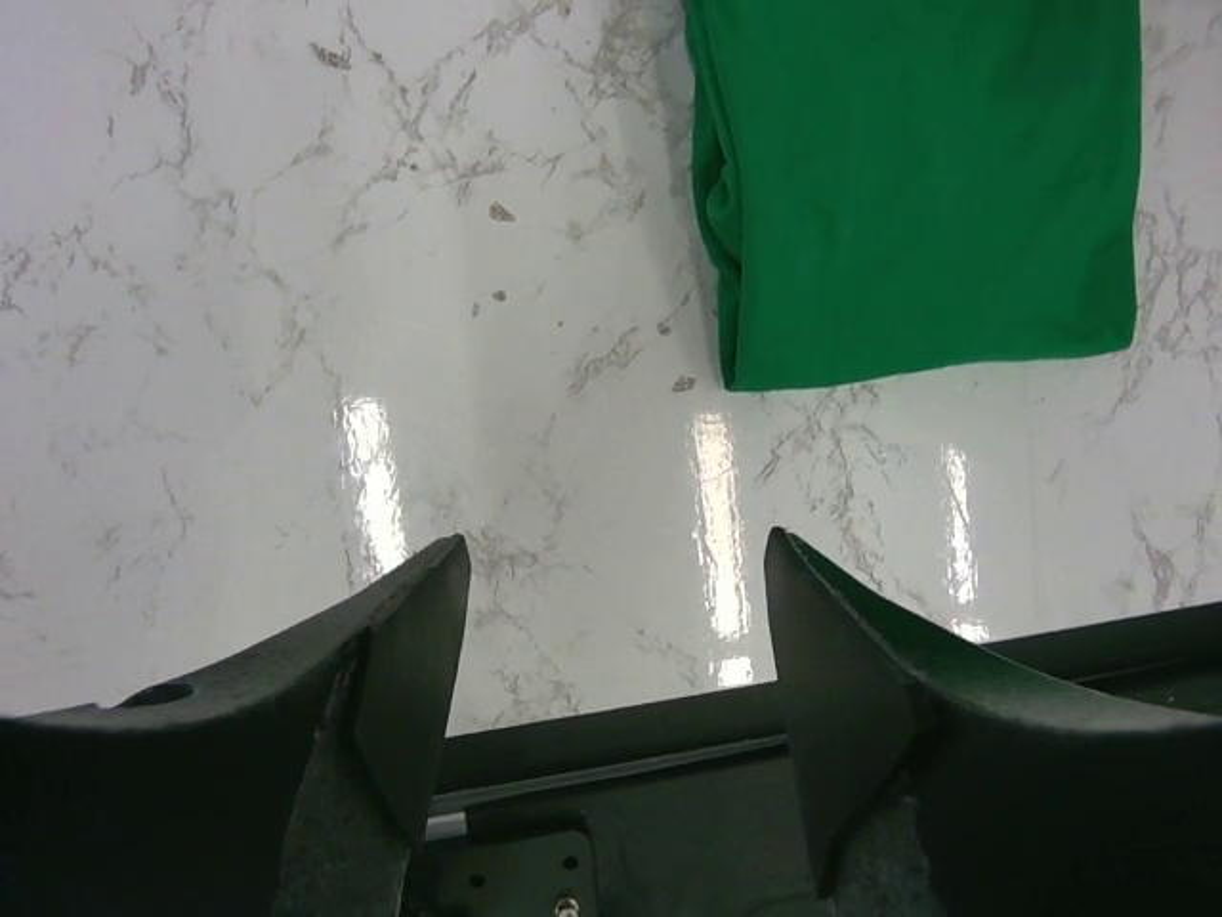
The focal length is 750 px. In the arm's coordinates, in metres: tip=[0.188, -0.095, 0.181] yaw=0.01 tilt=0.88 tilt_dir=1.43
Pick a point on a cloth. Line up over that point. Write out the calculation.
Cloth: pixel (913, 170)
Where the gripper would land: (546, 501)
Error right in the picture ~ 0.146 m
Error up in the picture ~ 0.135 m
Picture right, in the arm's axes = (cos(yaw), sin(yaw)) = (cos(0.01), sin(0.01)) = (1.000, 0.010)
Picture up, in the arm's axes = (-sin(yaw), cos(yaw)) = (-0.010, 1.000)
Move = error right * picture right + error up * picture up = 0.146 * (1.000, 0.010) + 0.135 * (-0.010, 1.000) = (0.145, 0.136) m
New position = tip + move = (0.188, -0.095) + (0.145, 0.136) = (0.333, 0.041) m
Distance to move = sqrt(0.145**2 + 0.136**2) = 0.199 m
Lined up before the move (within 0.02 m)? 0.199 >= 0.02, so no
